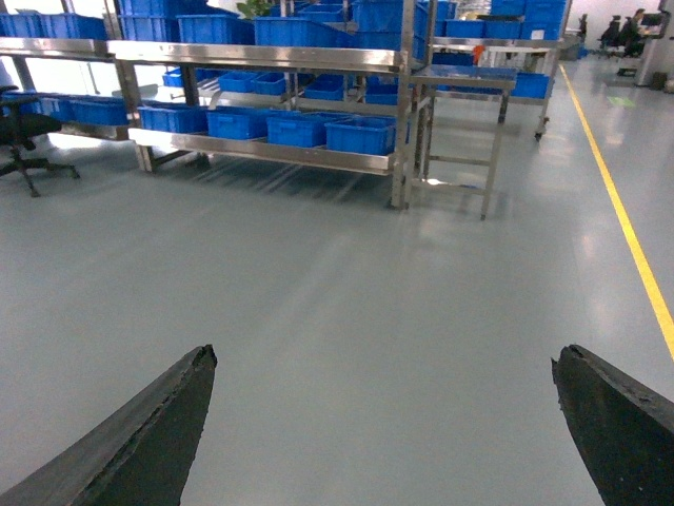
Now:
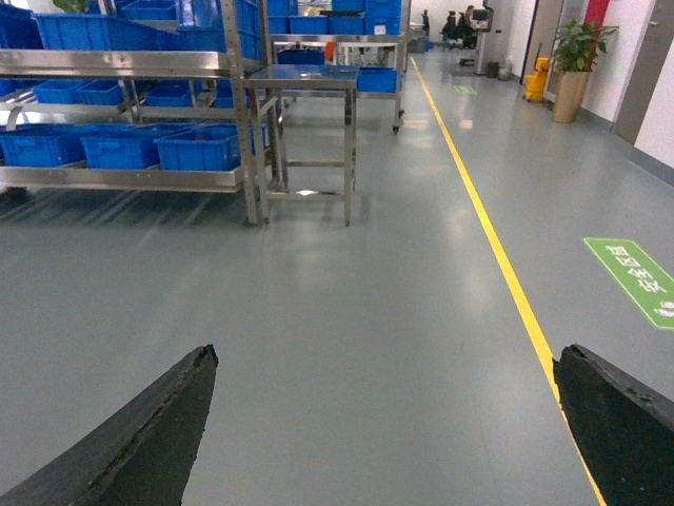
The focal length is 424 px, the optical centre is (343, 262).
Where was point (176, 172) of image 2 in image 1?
[338, 153]
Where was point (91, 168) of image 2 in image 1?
[270, 143]
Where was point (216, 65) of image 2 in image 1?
[390, 62]
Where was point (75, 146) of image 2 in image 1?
[261, 124]
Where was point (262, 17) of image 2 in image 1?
[430, 20]
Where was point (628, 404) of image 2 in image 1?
on the gripper
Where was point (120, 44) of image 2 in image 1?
[312, 42]
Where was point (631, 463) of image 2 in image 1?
on the gripper
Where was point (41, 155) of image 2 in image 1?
[234, 130]
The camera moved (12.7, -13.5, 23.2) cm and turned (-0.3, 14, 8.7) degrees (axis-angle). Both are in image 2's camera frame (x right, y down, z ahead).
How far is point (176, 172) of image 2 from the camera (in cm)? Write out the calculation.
In image 1: (338, 153)
Lens distortion: small
With the camera's turn undone = (338, 153) rotated by (0.3, -14, -8.7) degrees = (215, 157)
Shift in x = 215 - 176 = 39 px
Pixels from centre = 215 - 343 = -128 px
Depth = (focal length * move right - pixels from centre * move ahead) / shift = (424 * 12.7 - (-128) * 23.2) / 39 = (5384.8 - (-2969.6)) / 39 = 8354.4 / 39 = 214.2 cm
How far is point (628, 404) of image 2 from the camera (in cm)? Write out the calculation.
In image 1: it moves with the camera, so can't triangulate
Depth ~ 7.9 cm
